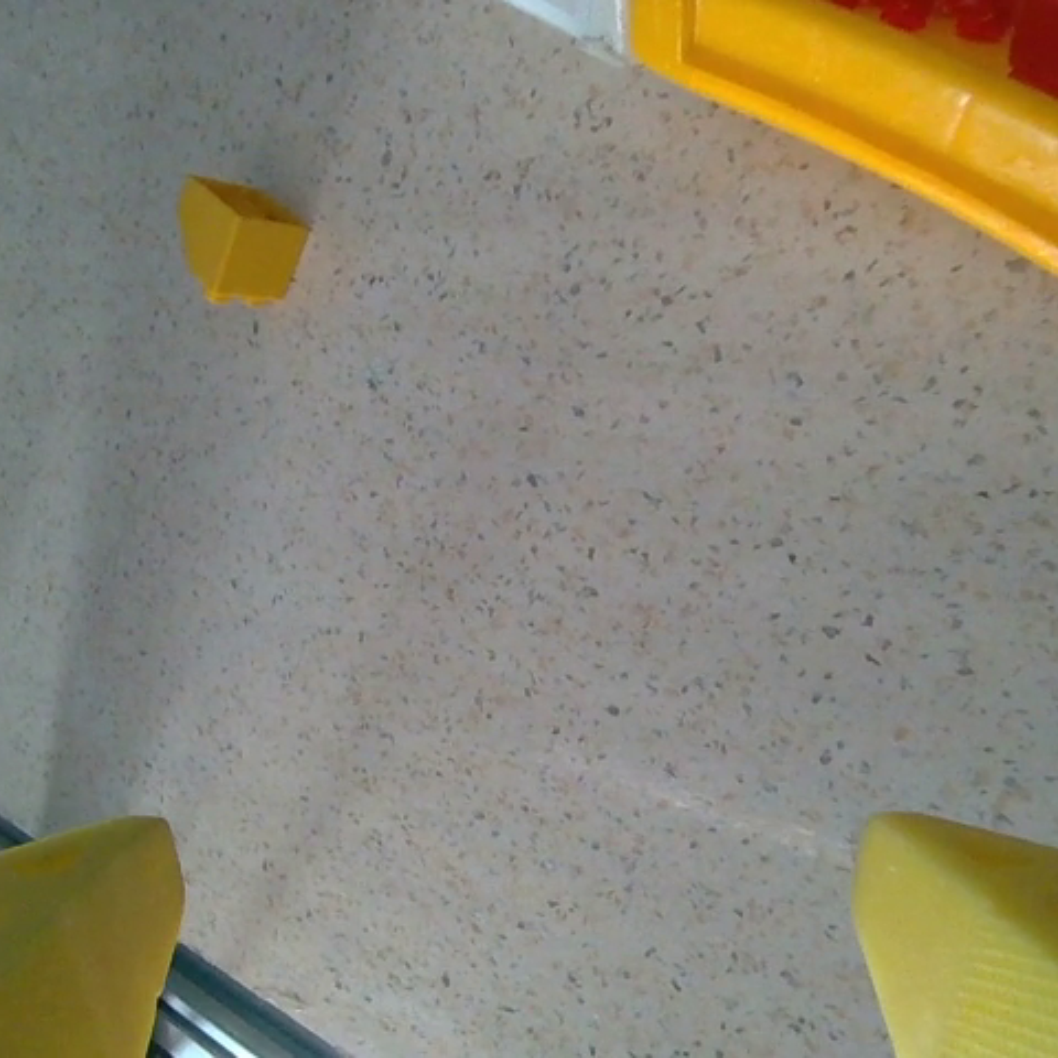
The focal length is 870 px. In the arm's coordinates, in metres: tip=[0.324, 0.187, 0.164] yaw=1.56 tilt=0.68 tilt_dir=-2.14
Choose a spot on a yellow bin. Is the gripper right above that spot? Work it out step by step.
Yellow bin: pixel (895, 100)
Where the gripper would land: (852, 612)
Offset right in the picture: about 0.015 m
Offset up in the picture: about 0.108 m
Picture right, in the arm's axes = (cos(yaw), sin(yaw)) = (cos(1.56), sin(1.56)) = (0.011, 1.000)
Picture up, in the arm's axes = (-sin(yaw), cos(yaw)) = (-1.000, 0.011)
Move = offset right * picture right + offset up * picture up = 0.015 * (0.011, 1.000) + 0.108 * (-1.000, 0.011) = (-0.108, 0.016) m
New position = tip + move = (0.324, 0.187) + (-0.108, 0.016) = (0.216, 0.203) m
Length of the move = sqrt((-0.108)^2 + 0.016^2) = 0.109 m
Lined up (within 0.02 m)? 0.109 >= 0.02, so no
